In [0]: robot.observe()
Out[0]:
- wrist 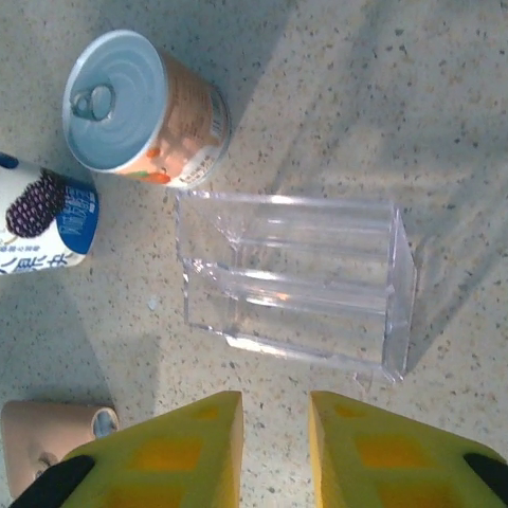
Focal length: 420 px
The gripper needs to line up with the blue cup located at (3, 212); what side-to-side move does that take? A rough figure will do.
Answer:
left by 0.15 m
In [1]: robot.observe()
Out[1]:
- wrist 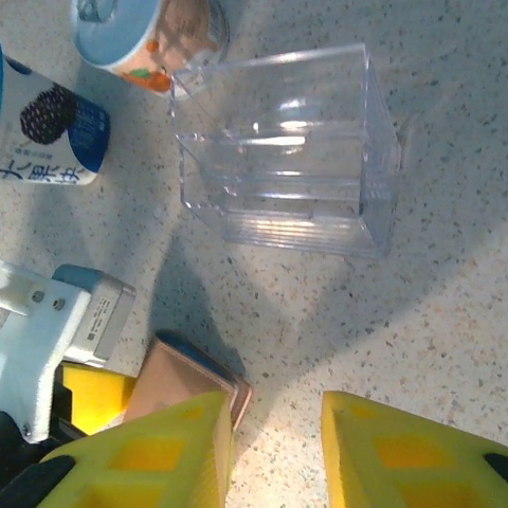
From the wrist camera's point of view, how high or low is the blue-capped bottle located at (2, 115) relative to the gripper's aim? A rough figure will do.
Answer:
up by 0.04 m
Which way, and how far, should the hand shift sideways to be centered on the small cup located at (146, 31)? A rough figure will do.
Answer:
left by 0.07 m
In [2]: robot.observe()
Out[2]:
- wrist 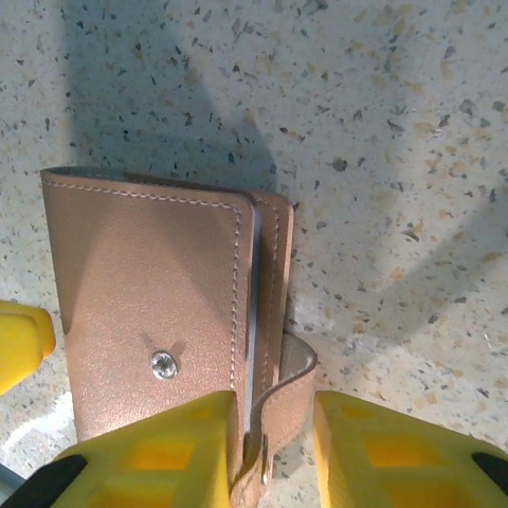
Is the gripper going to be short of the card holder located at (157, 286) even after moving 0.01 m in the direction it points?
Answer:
yes
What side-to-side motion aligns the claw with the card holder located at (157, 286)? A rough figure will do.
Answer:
left by 0.03 m
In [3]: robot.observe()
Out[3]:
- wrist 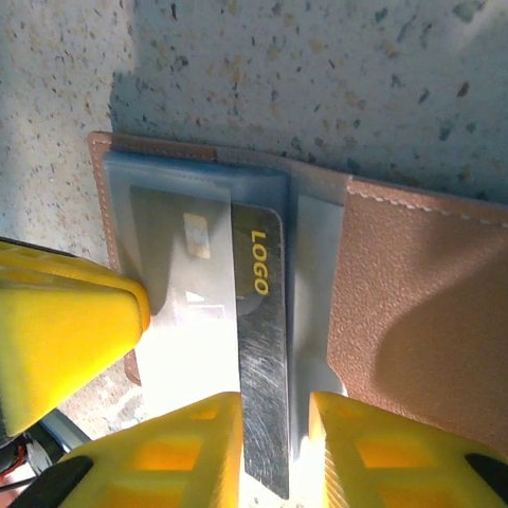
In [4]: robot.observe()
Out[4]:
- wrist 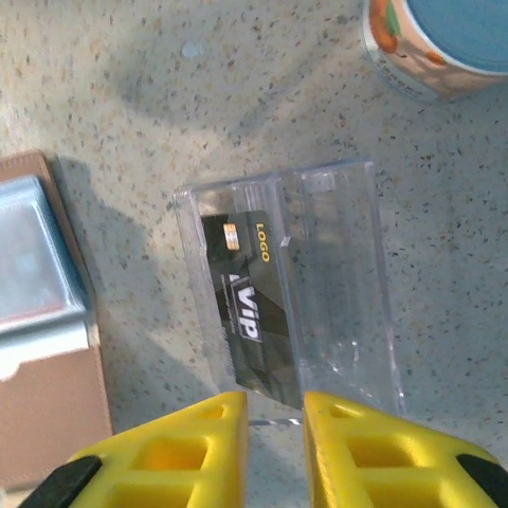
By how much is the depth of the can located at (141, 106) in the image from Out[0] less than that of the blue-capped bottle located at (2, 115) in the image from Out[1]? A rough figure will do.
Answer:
0.03 m
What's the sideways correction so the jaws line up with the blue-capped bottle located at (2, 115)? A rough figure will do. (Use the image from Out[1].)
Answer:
left by 0.16 m
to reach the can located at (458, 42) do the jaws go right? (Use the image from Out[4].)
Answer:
yes
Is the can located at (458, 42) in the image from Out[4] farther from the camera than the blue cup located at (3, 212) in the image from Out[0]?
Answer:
no
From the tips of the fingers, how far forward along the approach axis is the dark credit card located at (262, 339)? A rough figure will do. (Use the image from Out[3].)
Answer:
approximately 0.02 m
